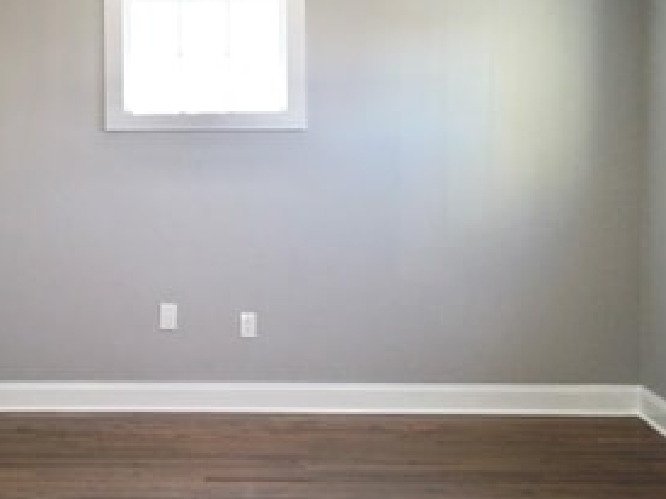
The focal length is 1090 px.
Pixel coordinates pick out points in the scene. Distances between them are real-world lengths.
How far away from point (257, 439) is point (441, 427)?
88 centimetres

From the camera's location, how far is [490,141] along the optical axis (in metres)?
5.27

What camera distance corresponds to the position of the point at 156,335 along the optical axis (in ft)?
17.3

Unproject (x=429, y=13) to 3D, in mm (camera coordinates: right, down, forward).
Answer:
(452, -1113, 5182)

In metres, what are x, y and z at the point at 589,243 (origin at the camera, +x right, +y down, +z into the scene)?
(1.20, -0.04, 5.37)

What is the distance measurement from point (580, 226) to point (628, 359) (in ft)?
2.24

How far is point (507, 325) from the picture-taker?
540 cm

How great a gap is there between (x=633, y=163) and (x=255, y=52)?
73.0 inches

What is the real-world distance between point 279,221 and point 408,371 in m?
0.95

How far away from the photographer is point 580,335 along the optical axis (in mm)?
5432

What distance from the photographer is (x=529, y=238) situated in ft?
17.6

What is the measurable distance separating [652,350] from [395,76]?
1739mm

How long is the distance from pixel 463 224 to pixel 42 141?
80.7 inches

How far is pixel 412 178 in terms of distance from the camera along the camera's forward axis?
5.28 meters

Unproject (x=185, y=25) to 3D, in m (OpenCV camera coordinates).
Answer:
(-0.71, -1.08, 5.15)

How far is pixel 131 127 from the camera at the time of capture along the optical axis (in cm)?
510

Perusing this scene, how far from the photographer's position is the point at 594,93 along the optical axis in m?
5.29

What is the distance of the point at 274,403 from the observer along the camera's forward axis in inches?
211
